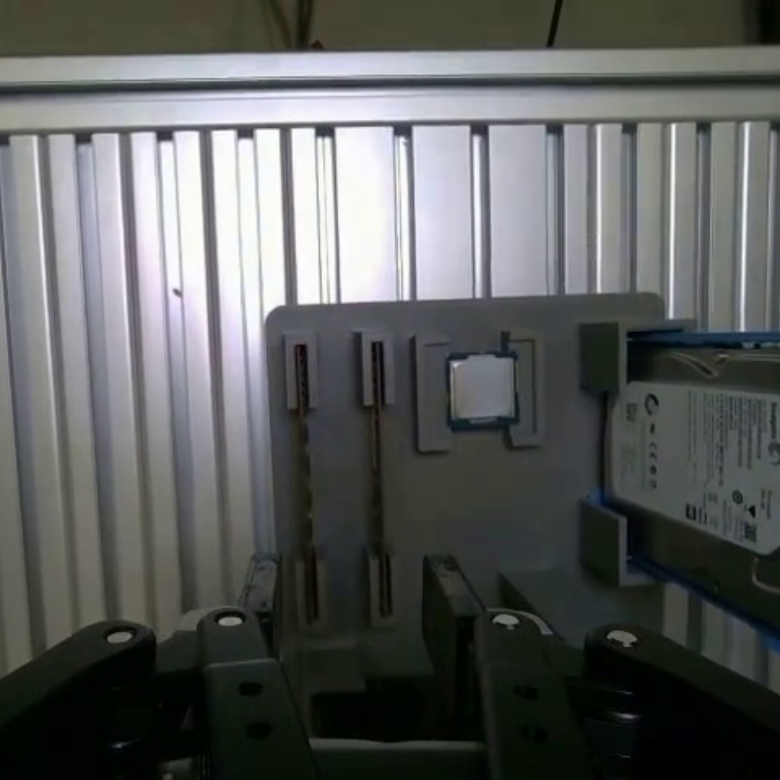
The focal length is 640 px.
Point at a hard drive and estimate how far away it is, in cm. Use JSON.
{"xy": [715, 437], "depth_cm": 25.0}
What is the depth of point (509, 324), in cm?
32.5
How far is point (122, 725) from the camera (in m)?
0.101
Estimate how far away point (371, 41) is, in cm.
36.9
